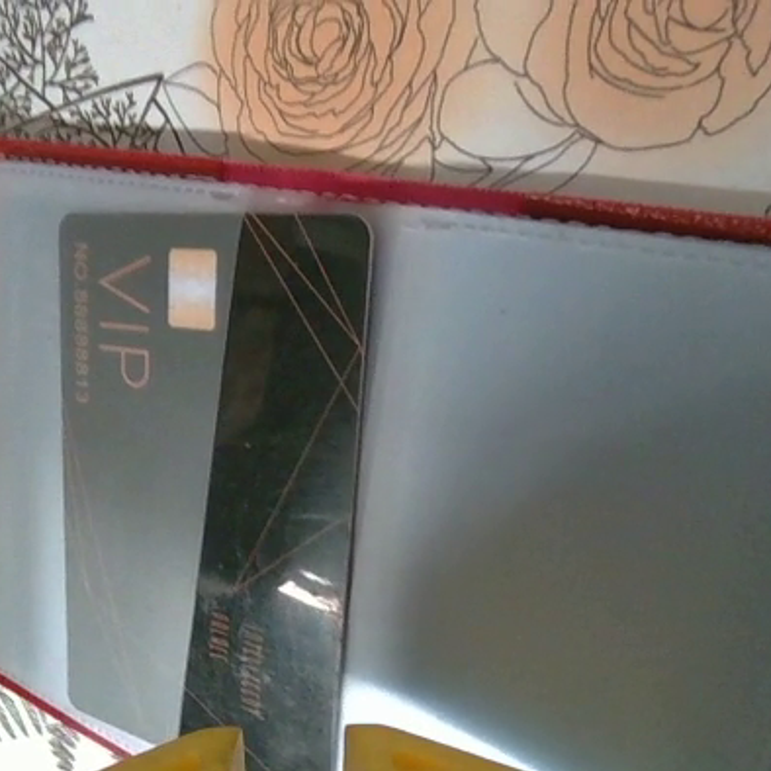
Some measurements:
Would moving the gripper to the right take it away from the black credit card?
Yes.
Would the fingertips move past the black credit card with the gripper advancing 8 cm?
Yes.
